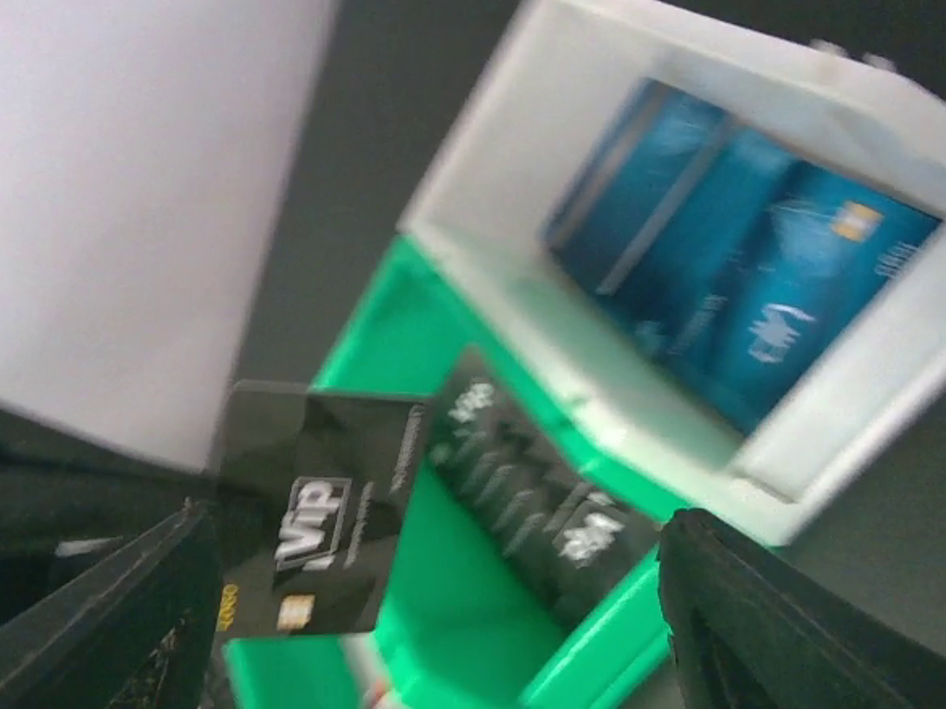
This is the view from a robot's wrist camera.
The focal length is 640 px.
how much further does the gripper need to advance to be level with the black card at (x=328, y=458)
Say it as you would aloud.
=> six centimetres
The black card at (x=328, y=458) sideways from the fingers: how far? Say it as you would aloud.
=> three centimetres to the left
